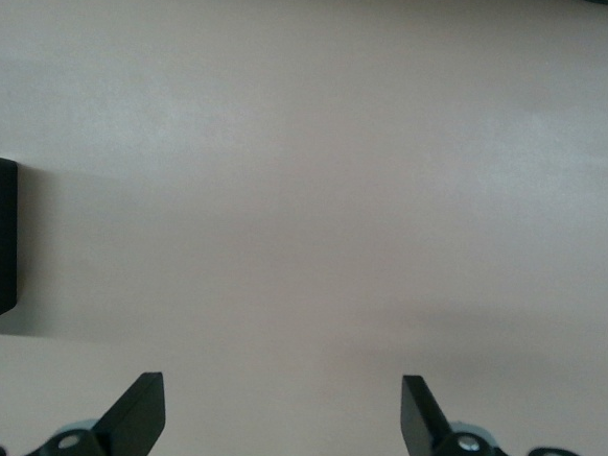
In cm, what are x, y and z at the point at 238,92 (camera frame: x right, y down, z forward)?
(-9.3, -19.5, 58.6)

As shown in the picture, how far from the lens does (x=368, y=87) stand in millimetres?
584

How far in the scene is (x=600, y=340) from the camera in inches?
24.17

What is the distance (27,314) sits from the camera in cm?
61.6

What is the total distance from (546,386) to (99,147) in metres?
0.776

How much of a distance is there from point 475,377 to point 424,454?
1.884 feet

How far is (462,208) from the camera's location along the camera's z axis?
0.598m

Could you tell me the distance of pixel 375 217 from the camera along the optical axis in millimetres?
600

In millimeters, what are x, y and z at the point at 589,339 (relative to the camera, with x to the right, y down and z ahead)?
(449, 176, 614)

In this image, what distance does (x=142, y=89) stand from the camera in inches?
23.10

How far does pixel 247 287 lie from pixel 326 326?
134 mm

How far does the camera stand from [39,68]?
58.5 centimetres

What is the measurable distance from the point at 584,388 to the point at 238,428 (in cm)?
55.4

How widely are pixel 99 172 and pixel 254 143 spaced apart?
0.231m

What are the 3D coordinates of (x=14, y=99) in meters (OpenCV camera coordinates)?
(-0.415, -0.184, 0.589)

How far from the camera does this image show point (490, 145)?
23.23 inches

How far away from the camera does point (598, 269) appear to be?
23.81 inches

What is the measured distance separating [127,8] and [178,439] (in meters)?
0.648
